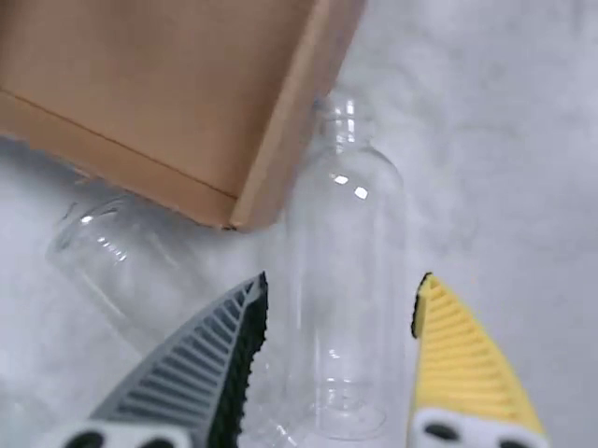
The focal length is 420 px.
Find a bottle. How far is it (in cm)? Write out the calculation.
Location: (346, 214)
Opposite edges: (289, 266), (403, 267)
Size in pixels = sqrt((403 - 289)**2 + (267 - 266)**2) = 114 px
Real size ~ 4.8 cm
Distance from the camera = focal length * real size / size in pixels = 420 * 4.8 / 114 = 17.7 cm
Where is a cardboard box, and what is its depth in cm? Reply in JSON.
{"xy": [177, 100], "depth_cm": 18.3}
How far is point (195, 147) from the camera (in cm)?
18.3
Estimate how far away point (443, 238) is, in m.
0.172
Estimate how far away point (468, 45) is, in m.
0.169
